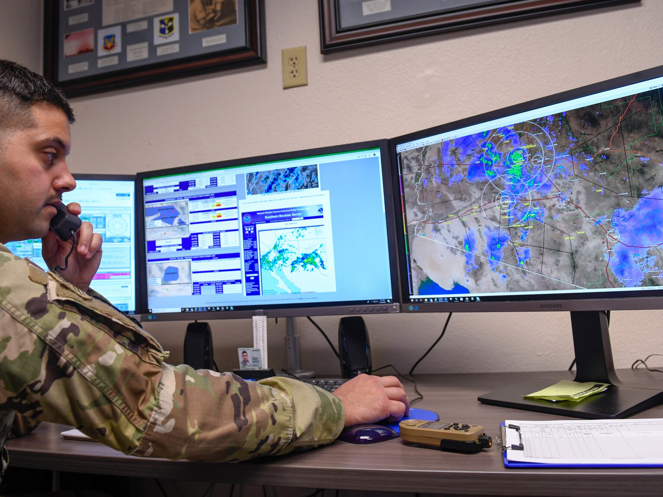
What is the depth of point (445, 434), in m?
0.642
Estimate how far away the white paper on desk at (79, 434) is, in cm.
80.9
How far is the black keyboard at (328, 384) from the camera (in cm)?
100.7
